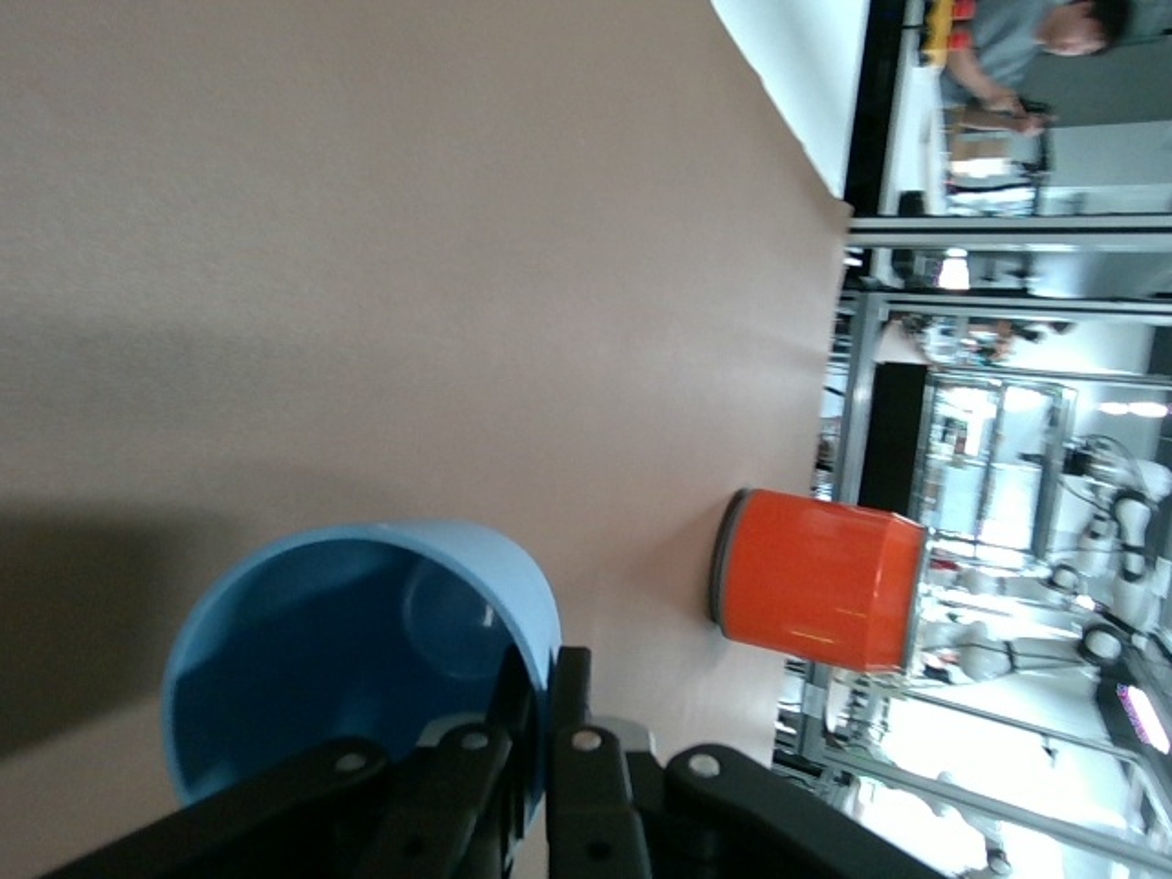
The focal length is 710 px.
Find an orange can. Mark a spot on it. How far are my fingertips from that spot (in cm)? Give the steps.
Where the fingertips would meet: at (547, 715), depth ≈ 16.4 cm
Orange can: at (815, 577), depth ≈ 70.6 cm
Ahead = object depth - fingertip depth = 70.6 - 16.4 = 54.2 cm
Right of the fingertips ≈ 23.4 cm
Down from the fingertips ≈ 6.8 cm
Distance = sqrt(ahead^2 + right^2 + down^2) = sqrt(54.2^2 + 23.4^2 + 6.8^2) = 59.4 cm
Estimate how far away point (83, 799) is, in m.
0.220
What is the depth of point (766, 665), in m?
1.082
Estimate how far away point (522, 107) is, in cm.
36.9
